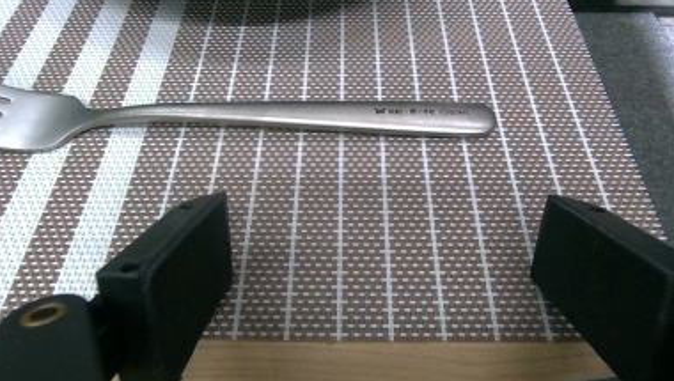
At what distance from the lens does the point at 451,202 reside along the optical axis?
107 millimetres

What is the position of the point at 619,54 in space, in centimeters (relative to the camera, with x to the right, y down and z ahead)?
(67.6, -32.6, 90.8)

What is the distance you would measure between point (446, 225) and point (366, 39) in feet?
0.251

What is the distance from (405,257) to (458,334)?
2.2cm

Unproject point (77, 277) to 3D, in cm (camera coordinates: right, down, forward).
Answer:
(-6.7, 2.3, 10.0)

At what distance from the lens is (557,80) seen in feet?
0.421

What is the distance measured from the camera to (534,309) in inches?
3.63

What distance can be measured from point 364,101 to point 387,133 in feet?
0.042

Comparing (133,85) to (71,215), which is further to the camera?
(133,85)

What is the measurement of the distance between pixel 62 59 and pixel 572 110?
176 mm

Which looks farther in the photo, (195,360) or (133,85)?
(133,85)

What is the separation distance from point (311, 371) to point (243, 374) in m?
0.015

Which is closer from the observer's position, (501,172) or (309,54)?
(501,172)

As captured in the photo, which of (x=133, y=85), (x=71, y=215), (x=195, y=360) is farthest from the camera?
(x=133, y=85)

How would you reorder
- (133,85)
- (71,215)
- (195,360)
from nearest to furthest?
(195,360) → (71,215) → (133,85)

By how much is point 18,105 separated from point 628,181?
0.620 ft

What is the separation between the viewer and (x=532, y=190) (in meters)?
0.108

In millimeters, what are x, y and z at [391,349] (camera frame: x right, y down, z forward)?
(13, 37, 89)

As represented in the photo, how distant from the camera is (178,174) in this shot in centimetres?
11.5

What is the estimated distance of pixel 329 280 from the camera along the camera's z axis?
97mm

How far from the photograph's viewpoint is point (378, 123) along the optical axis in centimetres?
11.8

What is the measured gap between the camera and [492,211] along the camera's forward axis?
0.346 ft

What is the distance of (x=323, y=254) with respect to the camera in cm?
10.1
